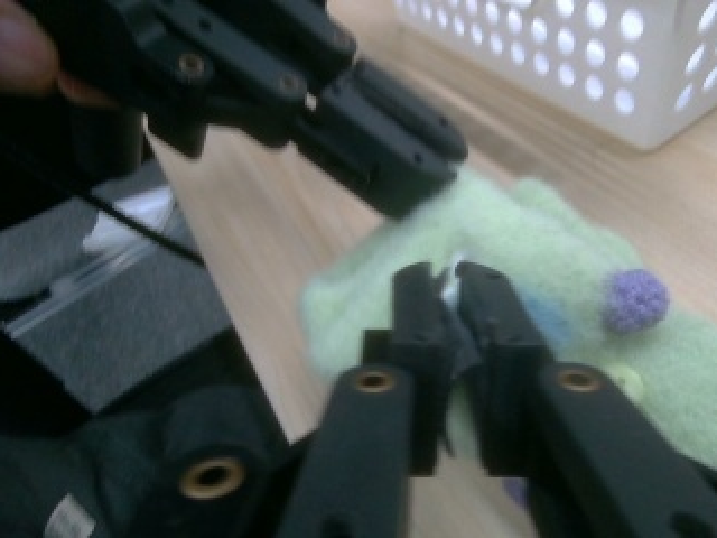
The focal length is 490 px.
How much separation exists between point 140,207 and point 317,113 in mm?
1474

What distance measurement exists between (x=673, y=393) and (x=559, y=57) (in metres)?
0.158

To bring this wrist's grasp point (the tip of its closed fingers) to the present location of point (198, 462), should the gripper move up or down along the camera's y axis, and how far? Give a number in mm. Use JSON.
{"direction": "down", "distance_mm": 16}

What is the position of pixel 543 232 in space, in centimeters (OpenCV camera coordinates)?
(3.9, -0.8, 10.0)

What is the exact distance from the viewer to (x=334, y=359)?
0.354 feet

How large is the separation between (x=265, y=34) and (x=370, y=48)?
6.84 inches

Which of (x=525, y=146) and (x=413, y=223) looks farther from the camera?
(x=525, y=146)

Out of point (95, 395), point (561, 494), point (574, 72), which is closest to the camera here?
point (561, 494)

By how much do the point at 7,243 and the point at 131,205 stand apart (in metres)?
0.420

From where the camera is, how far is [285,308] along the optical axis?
20.0 centimetres

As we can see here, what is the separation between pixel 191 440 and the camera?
30.2 cm

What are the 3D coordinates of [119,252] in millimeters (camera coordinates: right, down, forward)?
(-641, -46, 1372)

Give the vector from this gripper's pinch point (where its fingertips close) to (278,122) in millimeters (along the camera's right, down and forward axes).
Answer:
(-38, -43, 14)

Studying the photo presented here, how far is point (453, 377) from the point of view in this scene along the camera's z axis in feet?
0.261

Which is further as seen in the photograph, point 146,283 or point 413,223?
point 146,283

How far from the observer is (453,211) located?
4.49 inches

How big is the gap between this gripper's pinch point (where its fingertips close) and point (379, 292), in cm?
1.4

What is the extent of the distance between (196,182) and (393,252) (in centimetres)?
18.2

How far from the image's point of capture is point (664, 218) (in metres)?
0.169

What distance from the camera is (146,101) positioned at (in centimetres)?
11.9

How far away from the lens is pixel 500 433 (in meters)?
0.074

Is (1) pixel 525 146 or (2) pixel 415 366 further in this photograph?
(1) pixel 525 146

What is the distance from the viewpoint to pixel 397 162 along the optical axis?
11.8cm

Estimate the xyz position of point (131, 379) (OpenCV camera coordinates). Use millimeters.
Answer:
(-489, 240, 1096)

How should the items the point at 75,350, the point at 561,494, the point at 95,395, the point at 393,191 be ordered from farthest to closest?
the point at 75,350
the point at 95,395
the point at 393,191
the point at 561,494

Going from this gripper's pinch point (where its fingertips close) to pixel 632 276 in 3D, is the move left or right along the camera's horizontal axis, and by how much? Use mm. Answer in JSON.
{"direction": "right", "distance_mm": 34}
